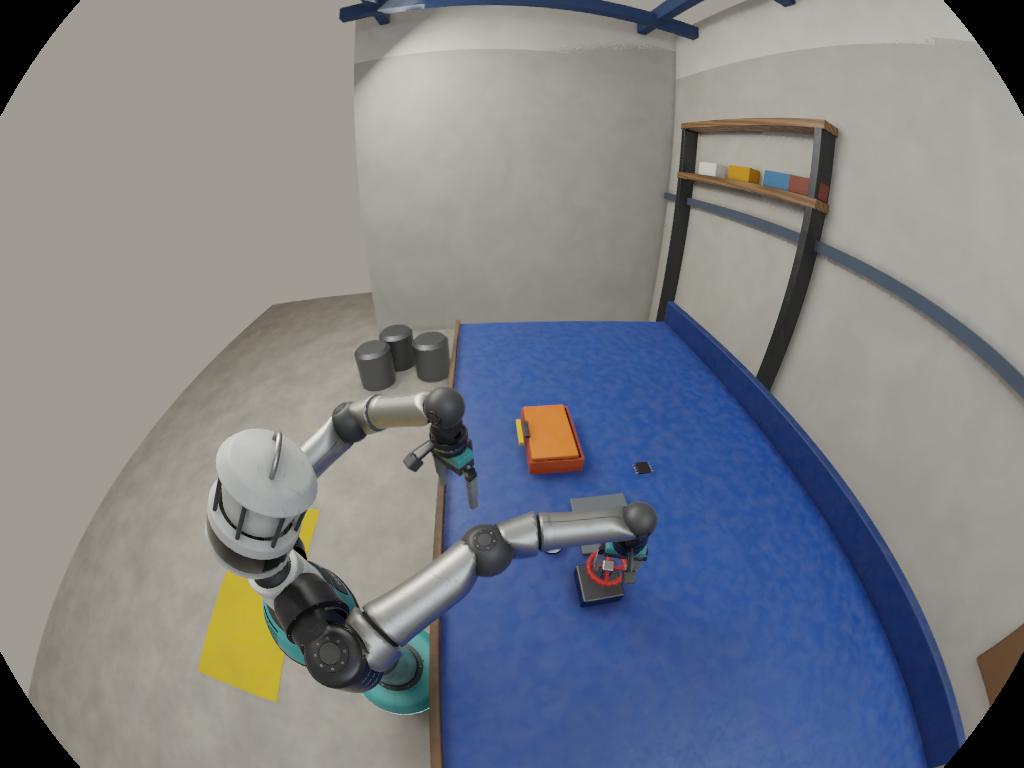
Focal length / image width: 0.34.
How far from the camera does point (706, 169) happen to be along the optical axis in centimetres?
221.2

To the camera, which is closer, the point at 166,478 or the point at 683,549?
the point at 683,549

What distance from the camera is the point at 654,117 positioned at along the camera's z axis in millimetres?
2597

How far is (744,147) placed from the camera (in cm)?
180.6

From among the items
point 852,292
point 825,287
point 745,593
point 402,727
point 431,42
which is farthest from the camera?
point 431,42

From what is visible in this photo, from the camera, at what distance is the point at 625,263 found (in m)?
3.539

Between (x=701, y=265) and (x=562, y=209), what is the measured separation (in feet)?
4.797

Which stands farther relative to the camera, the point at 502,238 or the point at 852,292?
the point at 502,238

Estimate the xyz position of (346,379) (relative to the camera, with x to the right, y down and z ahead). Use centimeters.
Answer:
(-154.1, -4.2, 299.4)

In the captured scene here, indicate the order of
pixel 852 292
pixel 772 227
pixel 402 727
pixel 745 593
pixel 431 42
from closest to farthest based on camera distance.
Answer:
pixel 745 593 → pixel 402 727 → pixel 852 292 → pixel 772 227 → pixel 431 42

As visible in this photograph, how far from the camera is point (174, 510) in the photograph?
1.580m

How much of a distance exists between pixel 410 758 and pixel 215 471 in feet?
7.802

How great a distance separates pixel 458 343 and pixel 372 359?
1.165 meters

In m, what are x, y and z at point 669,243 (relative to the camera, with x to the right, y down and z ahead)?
(1.685, -1.503, 3.258)

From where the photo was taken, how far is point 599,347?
1.852 metres

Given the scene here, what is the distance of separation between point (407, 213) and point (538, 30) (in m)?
2.302

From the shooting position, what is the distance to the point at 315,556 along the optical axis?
1.562 metres

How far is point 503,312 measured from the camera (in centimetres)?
377.9

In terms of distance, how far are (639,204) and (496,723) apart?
397.9 cm

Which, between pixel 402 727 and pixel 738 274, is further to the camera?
pixel 738 274

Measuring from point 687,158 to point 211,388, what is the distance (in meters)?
5.390

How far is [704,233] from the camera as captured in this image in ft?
8.565

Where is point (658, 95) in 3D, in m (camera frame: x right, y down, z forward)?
(1.484, -2.922, 2.448)
